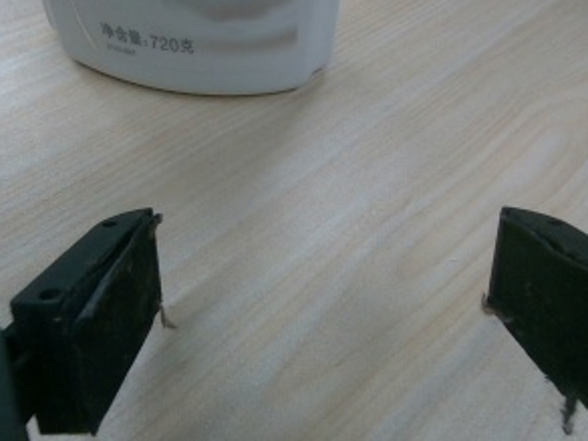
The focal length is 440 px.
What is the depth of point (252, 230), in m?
0.133
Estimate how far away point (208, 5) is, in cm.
12.9
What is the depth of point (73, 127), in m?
0.143
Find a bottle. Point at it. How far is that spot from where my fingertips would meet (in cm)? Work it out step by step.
Where the fingertips would meet: at (329, 228), depth ~ 11.4 cm
Bottle: at (196, 25), depth ~ 13.4 cm
Ahead = object depth - fingertip depth = 13.4 - 11.4 = 2.0 cm
Right of the fingertips ~ -3.9 cm
Down from the fingertips ~ -6.1 cm
Total distance = sqrt(ahead**2 + right**2 + down**2) = sqrt(2.0**2 + (-3.9)**2 + (-6.1)**2) = 7.5 cm
